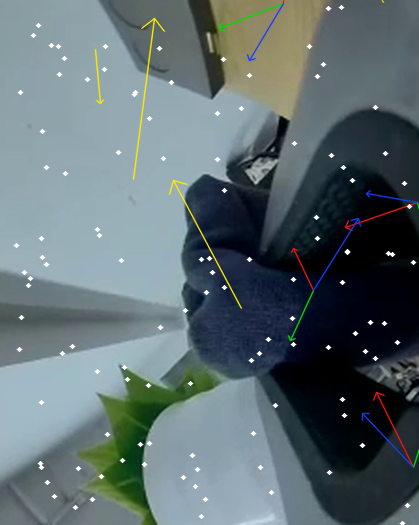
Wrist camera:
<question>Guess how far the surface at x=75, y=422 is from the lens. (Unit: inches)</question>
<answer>64.7 inches</answer>
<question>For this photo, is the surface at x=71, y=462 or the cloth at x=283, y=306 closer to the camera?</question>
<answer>The cloth at x=283, y=306</answer>
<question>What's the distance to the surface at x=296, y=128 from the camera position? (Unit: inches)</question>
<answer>3.3 inches</answer>
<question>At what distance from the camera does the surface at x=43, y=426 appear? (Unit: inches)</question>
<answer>41.5 inches</answer>
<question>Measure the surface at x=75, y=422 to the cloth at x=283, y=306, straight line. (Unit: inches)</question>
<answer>83.6 inches</answer>
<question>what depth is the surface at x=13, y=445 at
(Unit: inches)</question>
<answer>34.1 inches</answer>
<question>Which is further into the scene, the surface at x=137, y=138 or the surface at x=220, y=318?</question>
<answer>The surface at x=137, y=138</answer>
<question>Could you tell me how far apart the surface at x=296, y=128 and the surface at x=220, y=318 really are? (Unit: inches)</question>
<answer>2.5 inches</answer>
